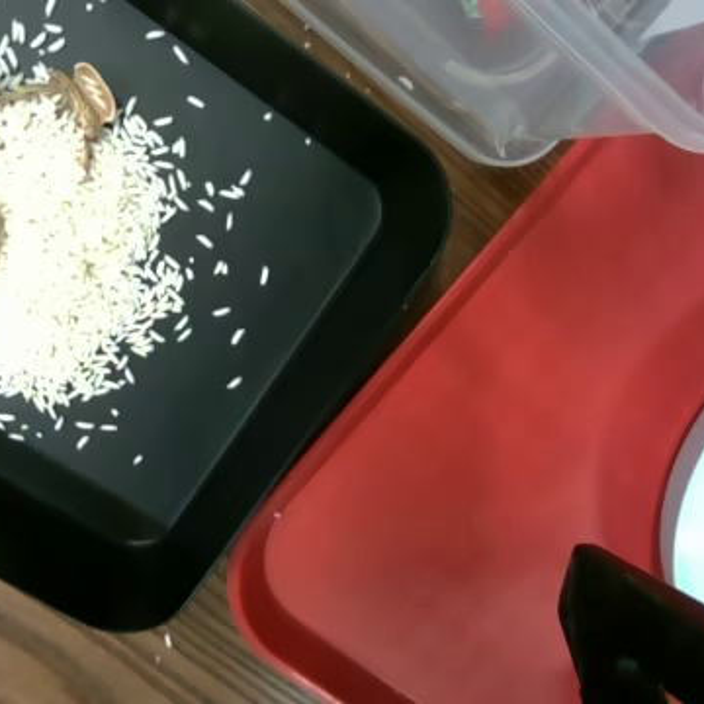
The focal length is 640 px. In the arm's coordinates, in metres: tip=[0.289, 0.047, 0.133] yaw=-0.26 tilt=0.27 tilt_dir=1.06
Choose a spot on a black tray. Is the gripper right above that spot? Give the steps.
Black tray: at (98, 530)
Where the gripper would land: (231, 371)
Error right in the picture ≈ -0.051 m
Error up in the picture ≈ -0.063 m
Picture right, in the arm's axes = (cos(yaw), sin(yaw)) = (cos(-0.26), sin(-0.26)) = (0.966, -0.257)
Picture up, in the arm's axes = (-sin(yaw), cos(yaw)) = (0.257, 0.966)
Move = error right × picture right + error up × picture up = -0.051 × (0.966, -0.257) + (-0.063) × (0.257, 0.966) = (-0.065, -0.048) m
Goal = tip + move = (0.289, 0.047) + (-0.065, -0.048) = (0.224, -0.001) m
Distance to move = √((-0.065)² + (-0.048)²) = 0.081 m
Lined up (within 0.02 m)? 0.081 ≥ 0.02, so no
